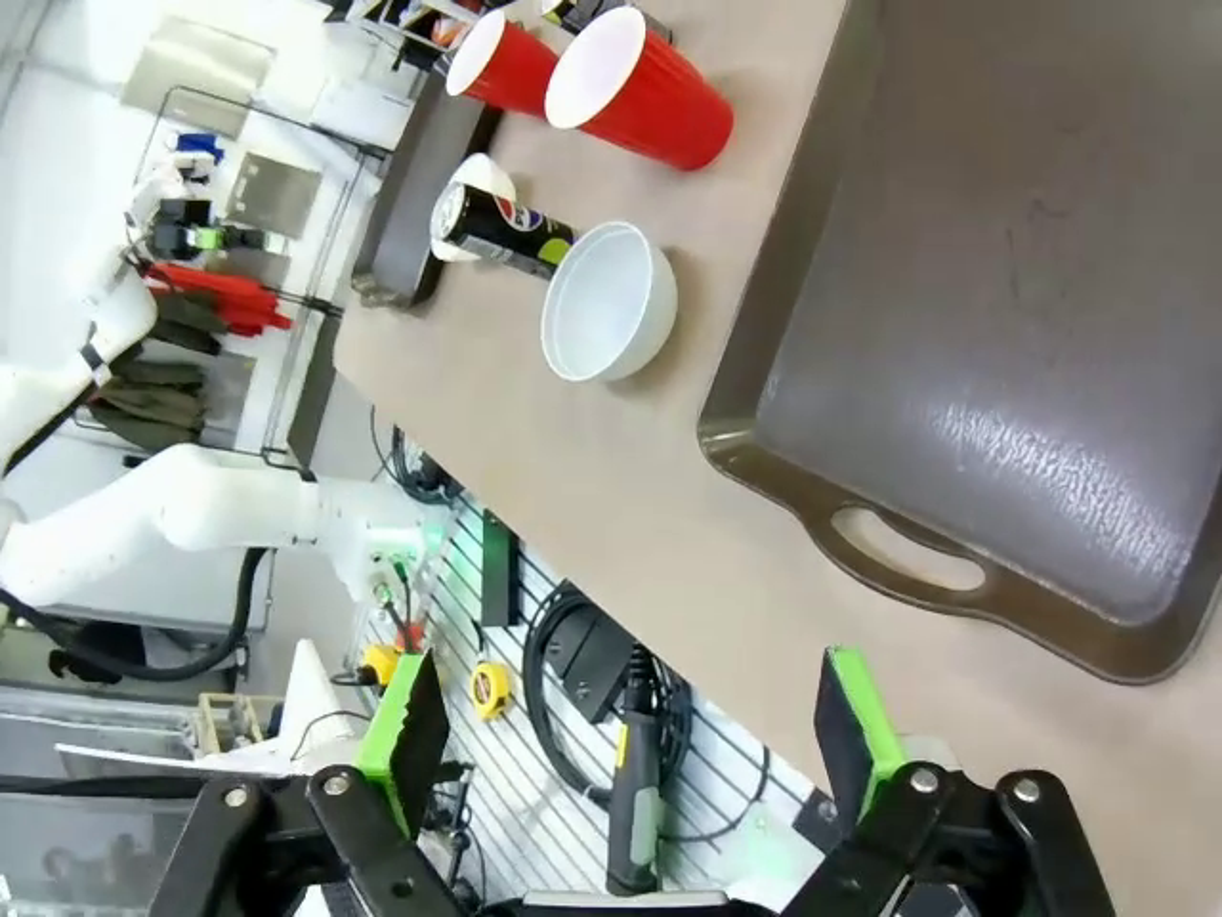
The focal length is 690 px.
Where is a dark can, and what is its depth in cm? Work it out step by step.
Pixel: (485, 224)
Opposite edges: (493, 259), (514, 203)
Span in the image = √((514 - 493)² + (259 - 203)²) = 60 px
Real span ≈ 4.9 cm
Depth = focal length · real span / span in the image = 690 · 4.9 / 60 = 56.4 cm
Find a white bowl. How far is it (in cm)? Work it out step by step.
Pixel: (613, 295)
Opposite edges: (570, 379), (647, 239)
Span in the image = √((647 - 570)² + (379 - 239)²) = 160 px
Real span ≈ 11.4 cm
Depth = focal length · real span / span in the image = 690 · 11.4 / 160 = 49.2 cm
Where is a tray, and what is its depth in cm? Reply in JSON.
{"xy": [974, 352], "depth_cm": 30.0}
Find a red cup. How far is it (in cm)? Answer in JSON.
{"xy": [621, 86], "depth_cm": 37.9}
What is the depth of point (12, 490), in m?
3.12
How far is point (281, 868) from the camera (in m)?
0.09
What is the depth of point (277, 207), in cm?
346.1
